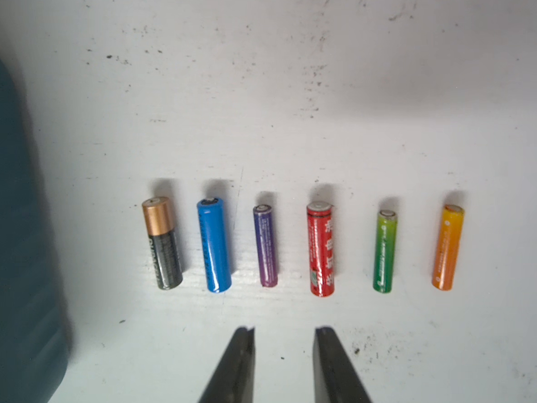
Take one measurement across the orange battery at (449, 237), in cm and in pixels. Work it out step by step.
Actual size ~ 4.5 cm
Endpoints: (441, 290), (454, 205)
Apparent size = sqrt((454 - 441)**2 + (290 - 205)**2) = 86 px
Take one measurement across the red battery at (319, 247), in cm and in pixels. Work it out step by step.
Actual size ~ 4.9 cm
Endpoints: (319, 201), (321, 296)
Apparent size = sqrt((321 - 319)**2 + (296 - 201)**2) = 95 px
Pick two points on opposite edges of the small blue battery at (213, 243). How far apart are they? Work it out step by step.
Actual size ~ 5.0 cm
Endpoints: (209, 198), (219, 292)
Apparent size = sqrt((219 - 209)**2 + (292 - 198)**2) = 95 px
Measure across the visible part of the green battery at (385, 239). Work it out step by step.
Actual size ~ 4.4 cm
Endpoints: (382, 292), (388, 209)
Apparent size = sqrt((388 - 382)**2 + (292 - 209)**2) = 83 px
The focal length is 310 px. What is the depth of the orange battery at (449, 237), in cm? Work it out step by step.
Depth = focal length * actual size / apparent size = 310 * 4.5 / 86 = 16.2 cm
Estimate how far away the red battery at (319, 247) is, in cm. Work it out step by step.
Depth = focal length * actual size / apparent size = 310 * 4.9 / 95 = 16.0 cm
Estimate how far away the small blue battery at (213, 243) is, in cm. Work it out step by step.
Depth = focal length * actual size / apparent size = 310 * 5.0 / 95 = 16.3 cm
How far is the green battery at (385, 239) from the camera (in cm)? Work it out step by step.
Depth = focal length * actual size / apparent size = 310 * 4.4 / 83 = 16.4 cm
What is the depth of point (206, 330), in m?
0.193
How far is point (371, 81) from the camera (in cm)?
14.8
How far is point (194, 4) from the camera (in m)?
0.144
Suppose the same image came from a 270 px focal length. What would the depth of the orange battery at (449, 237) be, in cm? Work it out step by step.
Depth = focal length * actual size / apparent size = 270 * 4.5 / 86 = 14.1 cm
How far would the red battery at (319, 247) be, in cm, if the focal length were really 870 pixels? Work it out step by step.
Depth = focal length * actual size / apparent size = 870 * 4.9 / 95 = 44.9 cm
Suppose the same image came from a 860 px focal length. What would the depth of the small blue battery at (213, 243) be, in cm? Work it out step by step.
Depth = focal length * actual size / apparent size = 860 * 5.0 / 95 = 45.3 cm
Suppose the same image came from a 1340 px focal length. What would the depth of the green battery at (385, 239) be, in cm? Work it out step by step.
Depth = focal length * actual size / apparent size = 1340 * 4.4 / 83 = 71.0 cm
